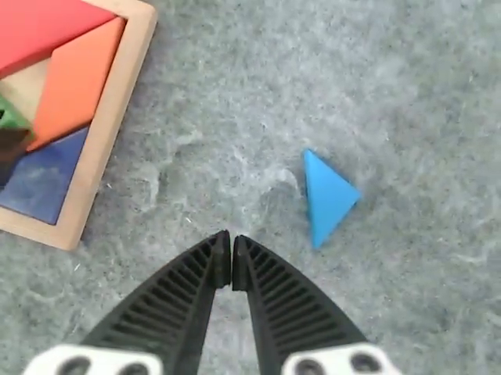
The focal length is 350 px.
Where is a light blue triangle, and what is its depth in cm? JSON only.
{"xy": [328, 196], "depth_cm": 17.1}
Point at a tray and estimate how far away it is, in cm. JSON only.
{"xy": [102, 149], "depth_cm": 16.5}
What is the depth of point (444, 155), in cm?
18.0
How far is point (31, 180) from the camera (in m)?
0.164
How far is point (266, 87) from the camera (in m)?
0.175
